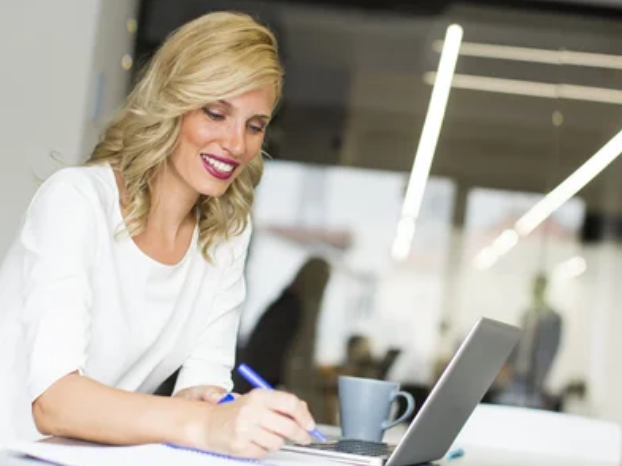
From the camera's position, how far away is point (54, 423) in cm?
143

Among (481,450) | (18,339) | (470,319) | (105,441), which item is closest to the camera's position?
(105,441)

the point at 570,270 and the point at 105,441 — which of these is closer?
the point at 105,441

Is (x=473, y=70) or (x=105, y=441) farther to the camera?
(x=473, y=70)

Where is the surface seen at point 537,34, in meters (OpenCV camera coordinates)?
(0.94, -0.82, 4.76)

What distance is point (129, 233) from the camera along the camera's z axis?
1790 millimetres

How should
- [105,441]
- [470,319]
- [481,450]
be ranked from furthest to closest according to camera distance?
[470,319] > [481,450] > [105,441]

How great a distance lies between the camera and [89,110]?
423cm

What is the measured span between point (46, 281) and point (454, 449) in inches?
29.5

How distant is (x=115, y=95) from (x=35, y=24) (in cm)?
48

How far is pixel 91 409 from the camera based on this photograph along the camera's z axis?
4.58ft

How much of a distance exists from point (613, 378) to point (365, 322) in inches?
40.7

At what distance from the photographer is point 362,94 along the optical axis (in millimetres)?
4769

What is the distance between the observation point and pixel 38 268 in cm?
157

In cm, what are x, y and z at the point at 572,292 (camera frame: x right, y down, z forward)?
(107, 24, 474)

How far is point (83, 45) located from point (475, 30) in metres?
1.63

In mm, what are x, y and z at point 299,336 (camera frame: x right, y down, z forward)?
(-49, 424, 4707)

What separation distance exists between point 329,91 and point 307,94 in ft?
0.31

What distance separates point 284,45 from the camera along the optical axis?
15.7 ft

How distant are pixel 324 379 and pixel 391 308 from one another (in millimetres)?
397

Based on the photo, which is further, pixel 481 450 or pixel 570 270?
pixel 570 270

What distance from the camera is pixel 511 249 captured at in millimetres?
4727

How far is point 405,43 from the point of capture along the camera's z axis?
4.79 meters
